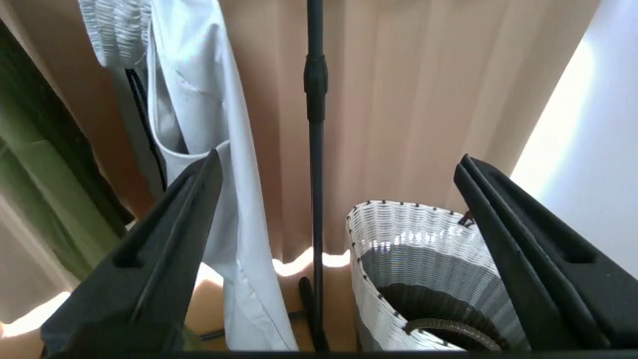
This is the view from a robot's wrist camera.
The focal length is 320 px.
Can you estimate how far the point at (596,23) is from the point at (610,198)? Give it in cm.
~42.0 cm

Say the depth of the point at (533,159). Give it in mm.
970 mm or so.

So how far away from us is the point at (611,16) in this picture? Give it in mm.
Around 724 mm.

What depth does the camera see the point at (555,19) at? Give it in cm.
Maybe 74.6 cm.

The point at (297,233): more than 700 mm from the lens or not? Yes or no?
Yes.

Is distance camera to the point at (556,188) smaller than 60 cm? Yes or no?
No.

